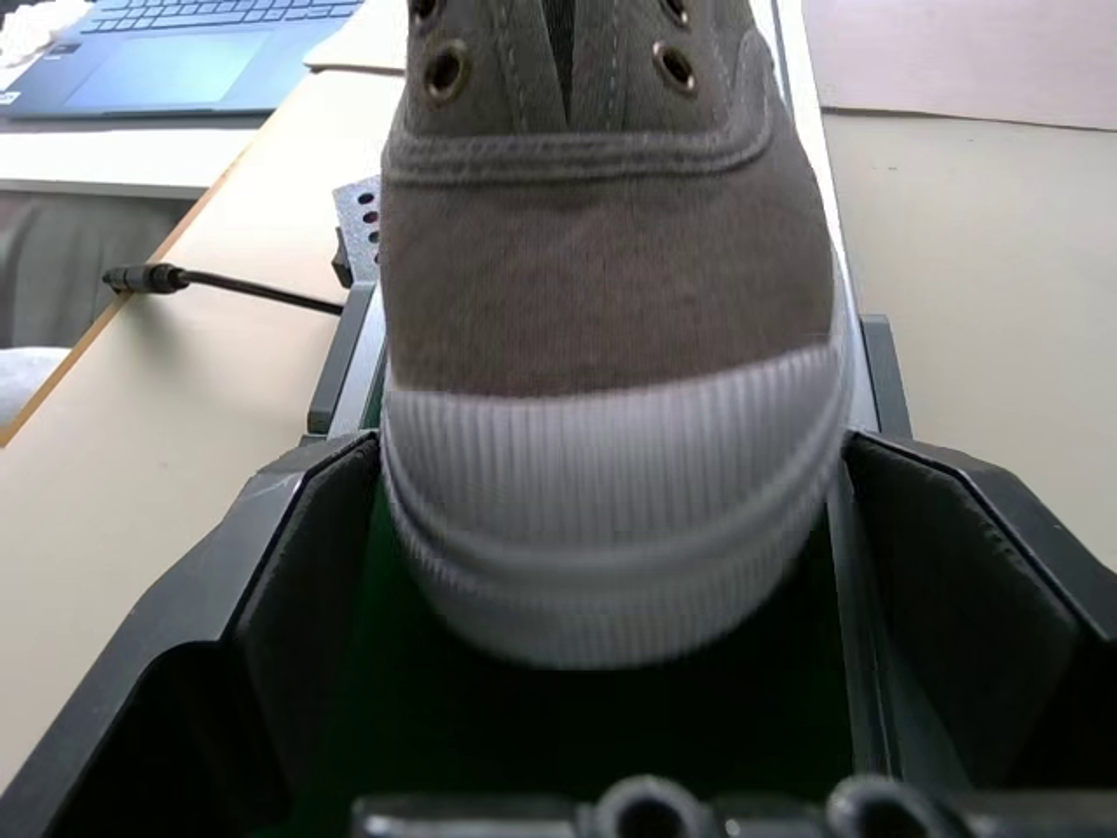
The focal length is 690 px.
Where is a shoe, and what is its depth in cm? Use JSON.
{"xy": [618, 388], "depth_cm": 7.3}
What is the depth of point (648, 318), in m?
0.073
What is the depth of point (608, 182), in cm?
7.3
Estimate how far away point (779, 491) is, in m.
0.080
